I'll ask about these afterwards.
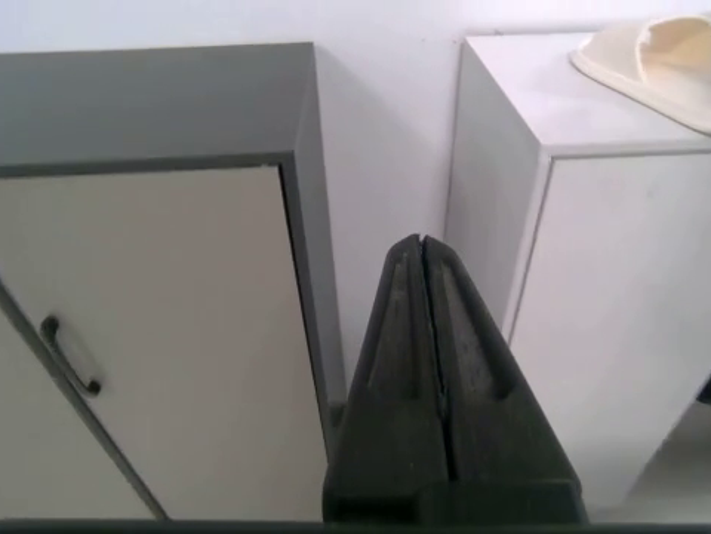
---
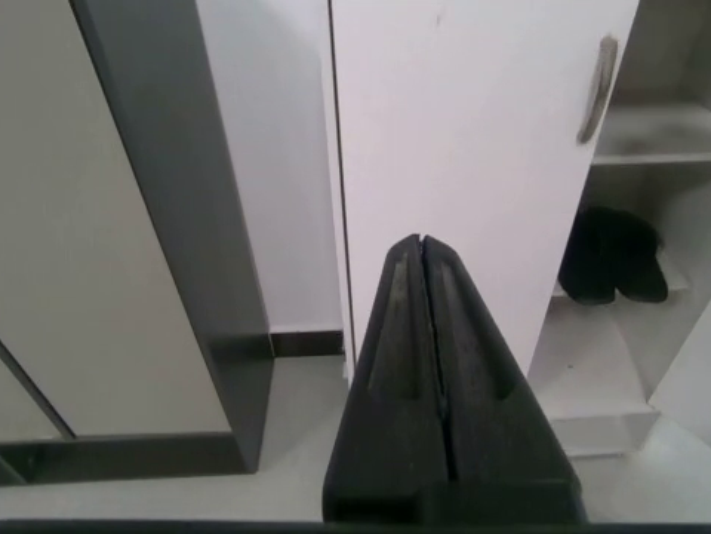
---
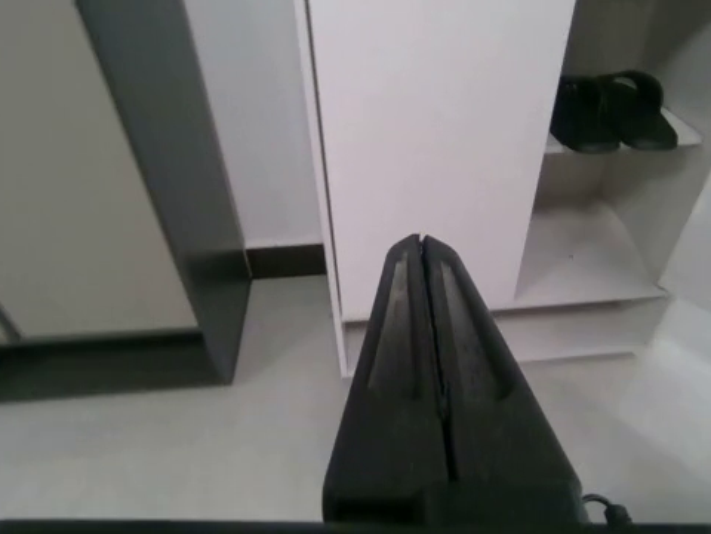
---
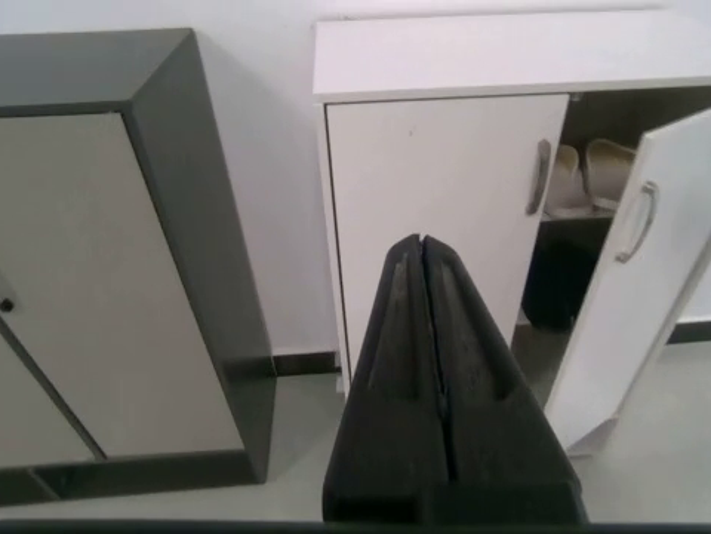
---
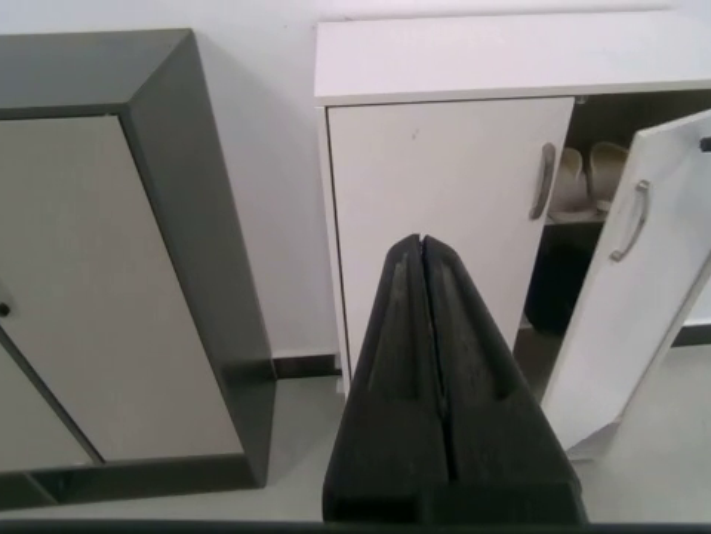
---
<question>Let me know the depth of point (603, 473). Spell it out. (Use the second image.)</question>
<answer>Eighty-nine centimetres.</answer>
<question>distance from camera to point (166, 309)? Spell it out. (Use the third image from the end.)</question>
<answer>Seventy-one centimetres.</answer>
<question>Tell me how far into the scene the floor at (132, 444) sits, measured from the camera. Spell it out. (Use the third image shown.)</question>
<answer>Seventy-six centimetres.</answer>
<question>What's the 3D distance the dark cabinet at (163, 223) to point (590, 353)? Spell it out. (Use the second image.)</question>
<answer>Seventy-eight centimetres.</answer>
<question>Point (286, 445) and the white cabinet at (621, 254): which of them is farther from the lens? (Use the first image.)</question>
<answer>Point (286, 445).</answer>
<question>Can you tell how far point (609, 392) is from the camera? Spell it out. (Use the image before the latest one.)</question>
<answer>Eighty-five centimetres.</answer>
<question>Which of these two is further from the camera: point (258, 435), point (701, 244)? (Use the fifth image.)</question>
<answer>Point (258, 435).</answer>
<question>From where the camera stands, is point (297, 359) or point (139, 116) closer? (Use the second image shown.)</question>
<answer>Point (139, 116).</answer>
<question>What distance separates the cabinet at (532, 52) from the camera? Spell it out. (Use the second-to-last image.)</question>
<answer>Sixty centimetres.</answer>
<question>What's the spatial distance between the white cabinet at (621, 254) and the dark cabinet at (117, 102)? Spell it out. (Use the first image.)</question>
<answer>Fifty-three centimetres.</answer>
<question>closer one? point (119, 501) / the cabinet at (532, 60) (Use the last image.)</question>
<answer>The cabinet at (532, 60).</answer>
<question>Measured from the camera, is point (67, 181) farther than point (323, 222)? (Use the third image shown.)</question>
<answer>Nope.</answer>
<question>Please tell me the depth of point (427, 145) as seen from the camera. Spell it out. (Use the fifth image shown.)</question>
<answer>Fifty-five centimetres.</answer>
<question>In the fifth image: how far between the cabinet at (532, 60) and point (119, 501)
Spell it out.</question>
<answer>One hundred eleven centimetres.</answer>
